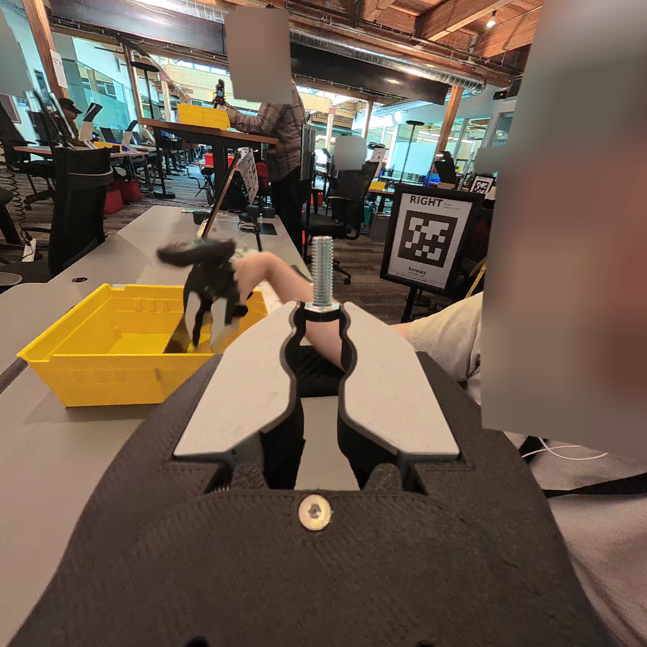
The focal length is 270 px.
[request] Measure how far the spot at pixel [357, 510] and the spot at pixel [65, 458] are from each other.
A: 44 centimetres
B: 16 centimetres
C: 27 centimetres
D: 10 centimetres
[reply] A
[request] Which is farther out, the spot at pixel [417, 446] or the spot at pixel [31, 444]?
A: the spot at pixel [417, 446]
B: the spot at pixel [31, 444]
[reply] B
[request] camera to the spot at pixel [26, 194] distance pls
A: 373 centimetres
B: 1605 centimetres
C: 773 centimetres
D: 3331 centimetres
[reply] A
[request] How far does the camera sit from the spot at pixel [357, 510]?
A: 8 centimetres
B: 12 centimetres
C: 5 centimetres
[reply] C
[request] Please determine how far apart the spot at pixel [31, 444] and the spot at pixel [417, 446] are.
A: 102 centimetres
B: 23 centimetres
C: 48 centimetres
D: 213 centimetres
[reply] C
[request] What's the distance from my viewpoint to the spot at pixel [91, 76]?
A: 846 centimetres
B: 472 centimetres
[reply] B
